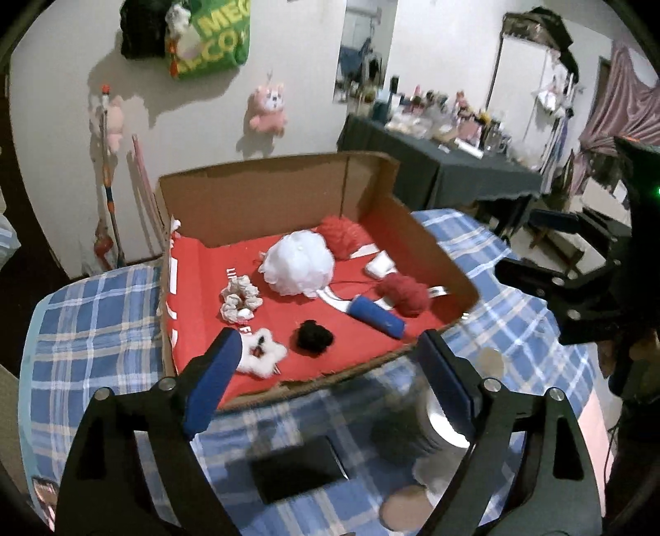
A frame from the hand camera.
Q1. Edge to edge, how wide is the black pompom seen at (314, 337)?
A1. About 3.6 centimeters.

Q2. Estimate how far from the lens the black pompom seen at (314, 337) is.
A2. About 25.7 centimeters.

